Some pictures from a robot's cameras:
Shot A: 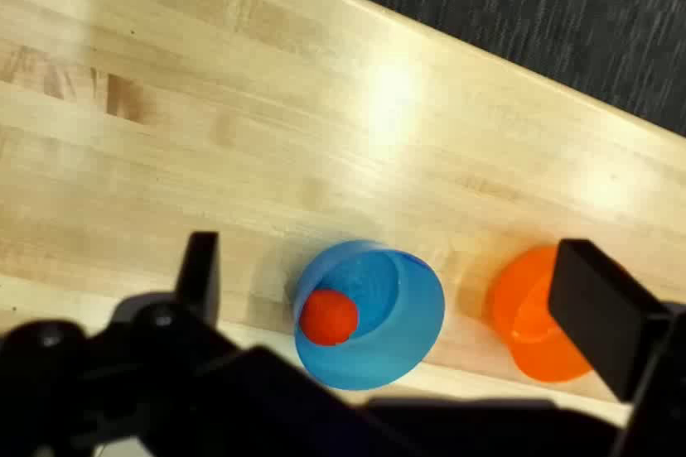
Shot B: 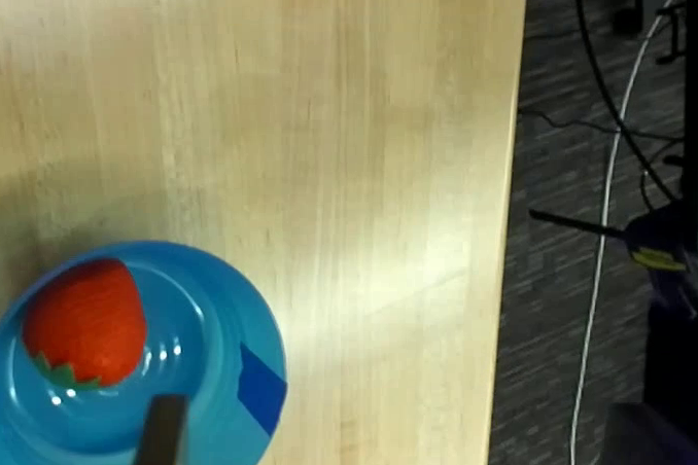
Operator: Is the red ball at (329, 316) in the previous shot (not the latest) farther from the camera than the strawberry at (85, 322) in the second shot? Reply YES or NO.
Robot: YES.
